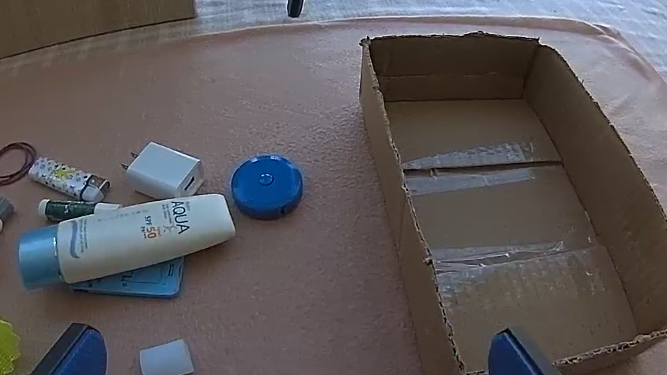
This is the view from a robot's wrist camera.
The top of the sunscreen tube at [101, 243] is 0.039 meters above the table.
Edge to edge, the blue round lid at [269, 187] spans 0.049 meters.
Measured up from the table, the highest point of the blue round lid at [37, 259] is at 0.040 meters.
